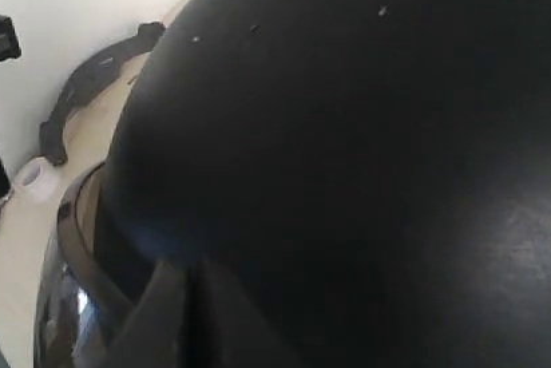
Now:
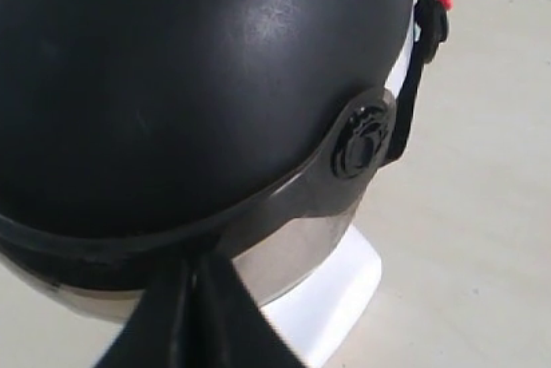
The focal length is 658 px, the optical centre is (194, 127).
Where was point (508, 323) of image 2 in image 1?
out of view
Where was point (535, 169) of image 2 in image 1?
out of view
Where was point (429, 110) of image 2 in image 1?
out of view
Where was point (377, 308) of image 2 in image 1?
out of view
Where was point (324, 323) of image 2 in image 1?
out of view
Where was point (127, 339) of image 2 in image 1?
on the gripper
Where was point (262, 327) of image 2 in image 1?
on the gripper
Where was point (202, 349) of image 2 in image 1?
on the gripper
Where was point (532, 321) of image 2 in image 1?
out of view
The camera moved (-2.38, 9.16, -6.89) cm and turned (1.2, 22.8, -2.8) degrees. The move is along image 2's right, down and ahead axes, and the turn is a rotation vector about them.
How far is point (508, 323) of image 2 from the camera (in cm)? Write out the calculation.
In image 1: out of view, so can't triangulate
Depth ≈ 48.6 cm
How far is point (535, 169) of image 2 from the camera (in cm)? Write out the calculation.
In image 1: out of view, so can't triangulate
Depth ≈ 57.0 cm
